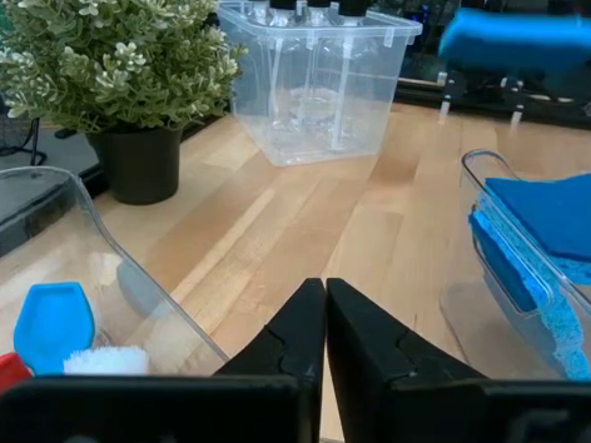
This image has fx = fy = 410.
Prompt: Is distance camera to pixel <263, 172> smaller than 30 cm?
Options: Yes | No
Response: No

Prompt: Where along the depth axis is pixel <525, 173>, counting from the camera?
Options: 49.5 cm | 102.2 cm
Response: 49.5 cm

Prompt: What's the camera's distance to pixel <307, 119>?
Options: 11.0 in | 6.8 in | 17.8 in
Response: 17.8 in

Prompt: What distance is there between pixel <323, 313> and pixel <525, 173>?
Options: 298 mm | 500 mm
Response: 500 mm

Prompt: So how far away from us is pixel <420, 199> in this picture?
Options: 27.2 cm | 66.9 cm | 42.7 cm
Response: 42.7 cm

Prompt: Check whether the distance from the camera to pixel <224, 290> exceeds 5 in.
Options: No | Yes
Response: Yes

